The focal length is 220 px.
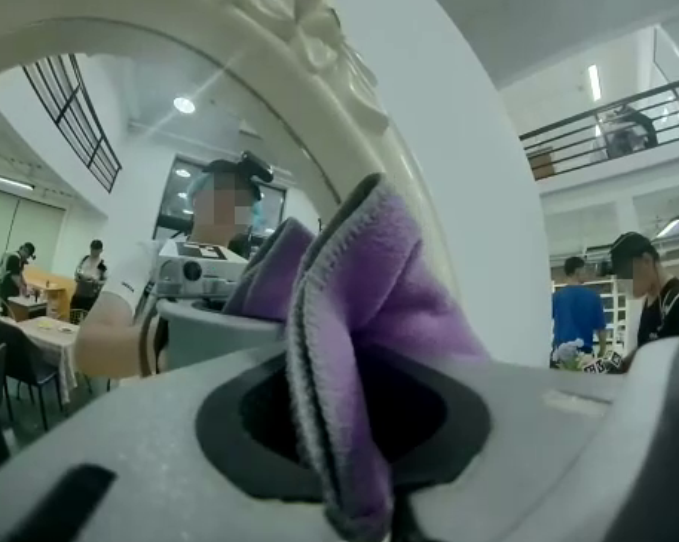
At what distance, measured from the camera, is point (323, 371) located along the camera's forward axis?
3.11 inches

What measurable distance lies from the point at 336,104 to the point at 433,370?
0.124m

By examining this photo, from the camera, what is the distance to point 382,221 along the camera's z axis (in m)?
0.090

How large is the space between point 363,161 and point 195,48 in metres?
0.110

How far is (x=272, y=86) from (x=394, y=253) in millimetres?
103

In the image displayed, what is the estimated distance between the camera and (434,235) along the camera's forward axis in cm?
13.2

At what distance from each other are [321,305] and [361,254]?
26mm

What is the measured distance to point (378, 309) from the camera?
0.108m

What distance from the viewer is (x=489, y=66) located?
2692 millimetres

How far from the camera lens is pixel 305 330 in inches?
3.23

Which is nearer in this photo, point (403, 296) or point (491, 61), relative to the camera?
point (403, 296)

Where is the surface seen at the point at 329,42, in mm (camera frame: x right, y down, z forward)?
(-4, -116, 79)

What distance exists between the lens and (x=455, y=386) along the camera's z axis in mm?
67

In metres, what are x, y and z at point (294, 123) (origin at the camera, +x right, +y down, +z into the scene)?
(-0.023, -0.077, 0.100)

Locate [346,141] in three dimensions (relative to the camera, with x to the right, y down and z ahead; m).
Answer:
(0.004, -0.064, 0.100)

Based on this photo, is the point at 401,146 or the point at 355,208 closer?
the point at 355,208

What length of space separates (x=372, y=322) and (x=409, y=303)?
2.1cm

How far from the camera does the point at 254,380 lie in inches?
2.90

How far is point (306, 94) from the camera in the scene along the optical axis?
8.8 cm

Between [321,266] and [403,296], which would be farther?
[403,296]

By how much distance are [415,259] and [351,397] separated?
0.066 meters
